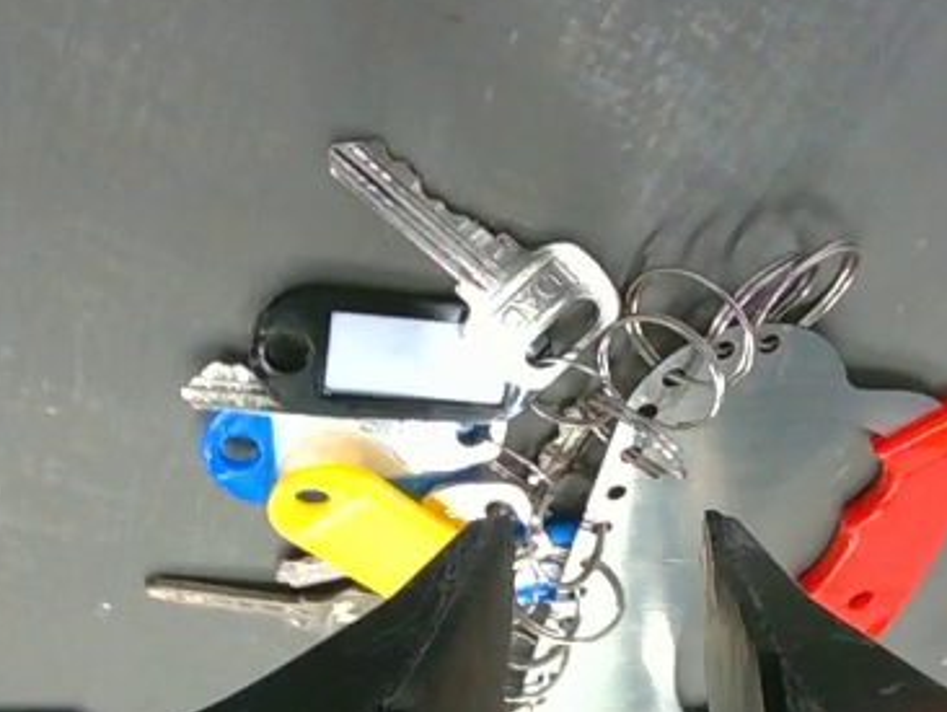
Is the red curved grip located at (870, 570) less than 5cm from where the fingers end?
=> No.
